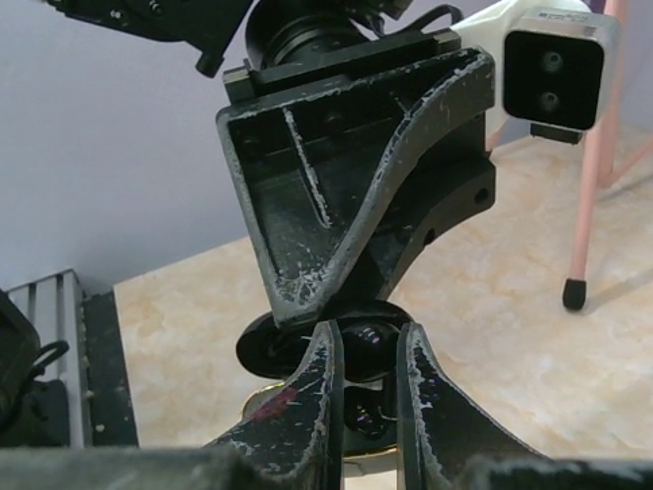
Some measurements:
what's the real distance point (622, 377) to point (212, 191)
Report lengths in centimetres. I'd say 51.8 centimeters.
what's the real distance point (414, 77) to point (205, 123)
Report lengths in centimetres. I'd say 54.0 centimeters.
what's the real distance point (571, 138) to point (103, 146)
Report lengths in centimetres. I'd say 56.3 centimeters.
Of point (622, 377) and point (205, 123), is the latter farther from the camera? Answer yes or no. yes
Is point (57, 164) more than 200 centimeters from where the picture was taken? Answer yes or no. no
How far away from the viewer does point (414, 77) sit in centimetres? The depth is 20.5 centimeters.
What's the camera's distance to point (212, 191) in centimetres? It's about 74.7 centimeters away.
